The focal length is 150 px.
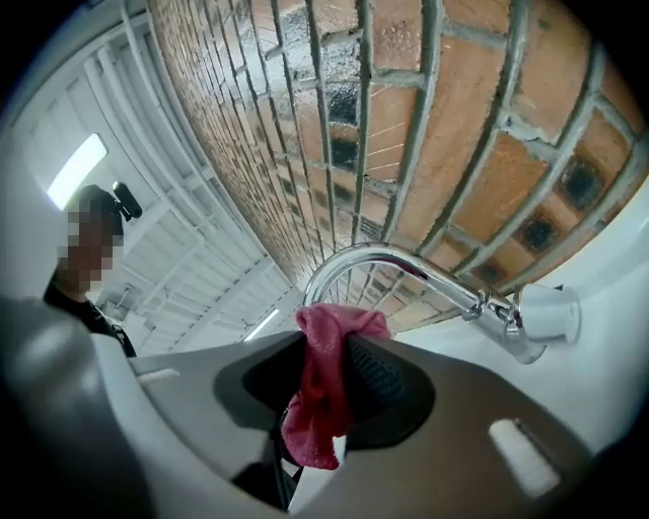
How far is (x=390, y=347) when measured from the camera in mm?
71

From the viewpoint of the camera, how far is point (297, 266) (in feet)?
3.449

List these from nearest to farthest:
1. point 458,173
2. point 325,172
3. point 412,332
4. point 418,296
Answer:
point 458,173, point 325,172, point 418,296, point 412,332

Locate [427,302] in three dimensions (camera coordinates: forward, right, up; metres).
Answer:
(0.277, 0.209, -0.093)

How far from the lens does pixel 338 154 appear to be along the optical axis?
0.628 ft

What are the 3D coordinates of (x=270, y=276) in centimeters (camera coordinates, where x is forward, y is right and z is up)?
(309.3, -117.6, -39.4)

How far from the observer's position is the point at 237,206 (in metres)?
1.271

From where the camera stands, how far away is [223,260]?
2.069m

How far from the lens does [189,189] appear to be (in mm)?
1134

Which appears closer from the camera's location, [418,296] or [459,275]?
[459,275]

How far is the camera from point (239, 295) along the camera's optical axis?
2.647 meters

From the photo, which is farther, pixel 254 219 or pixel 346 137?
pixel 254 219

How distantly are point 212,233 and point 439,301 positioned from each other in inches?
88.14

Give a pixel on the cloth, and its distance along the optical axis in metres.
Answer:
[321, 390], 0.083 metres

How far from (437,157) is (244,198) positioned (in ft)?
3.137

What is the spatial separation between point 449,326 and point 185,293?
113.33 inches

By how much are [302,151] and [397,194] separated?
0.576 feet

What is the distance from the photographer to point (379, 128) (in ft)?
0.418
